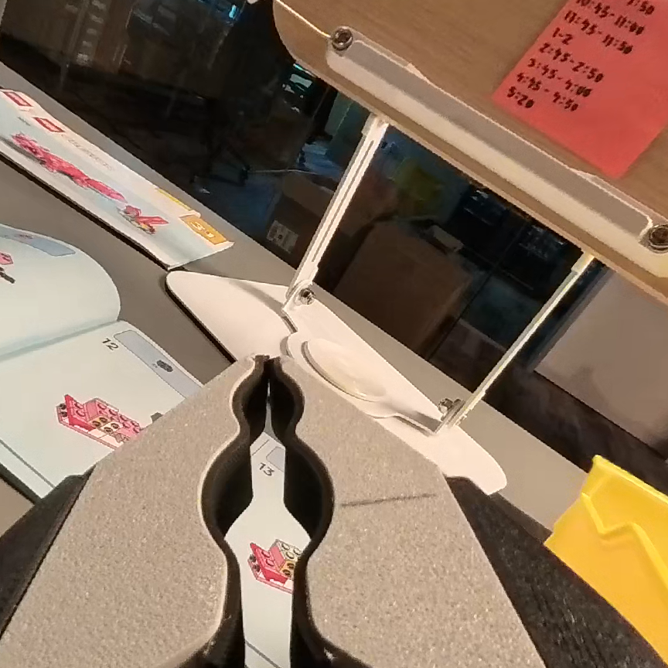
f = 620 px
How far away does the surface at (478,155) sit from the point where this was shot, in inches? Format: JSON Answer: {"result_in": 13.2}
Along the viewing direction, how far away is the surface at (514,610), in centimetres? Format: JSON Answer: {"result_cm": 7.3}
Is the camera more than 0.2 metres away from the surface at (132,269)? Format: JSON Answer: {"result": true}
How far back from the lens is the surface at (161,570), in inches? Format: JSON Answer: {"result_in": 2.9}
